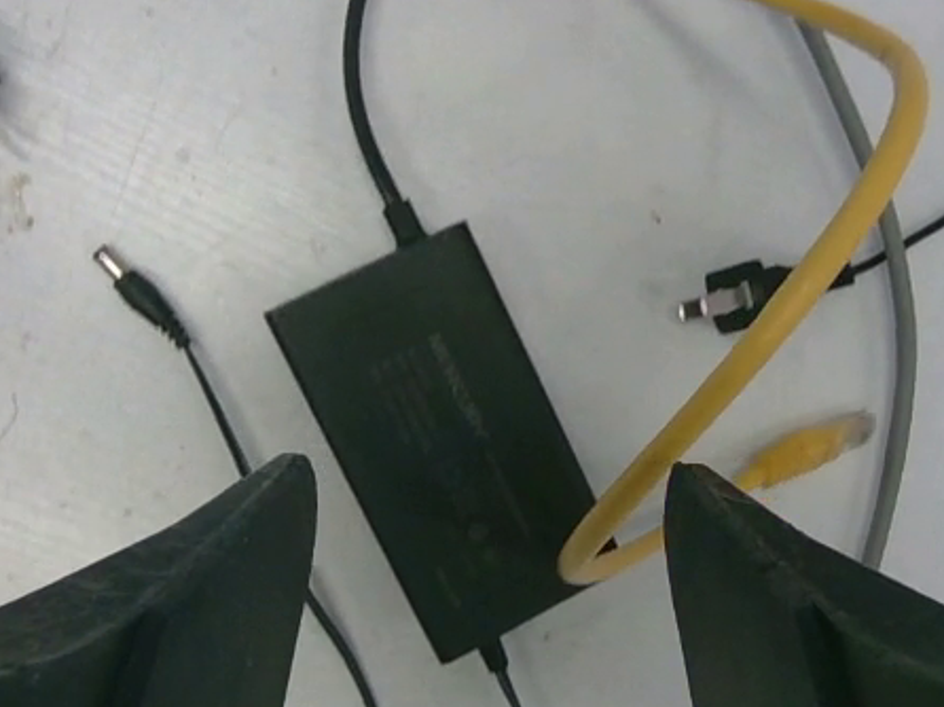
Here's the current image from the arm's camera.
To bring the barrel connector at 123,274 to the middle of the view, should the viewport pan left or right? Left.
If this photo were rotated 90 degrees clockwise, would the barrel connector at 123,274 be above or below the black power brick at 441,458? Above.
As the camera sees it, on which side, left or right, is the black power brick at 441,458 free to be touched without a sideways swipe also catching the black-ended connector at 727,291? Left.
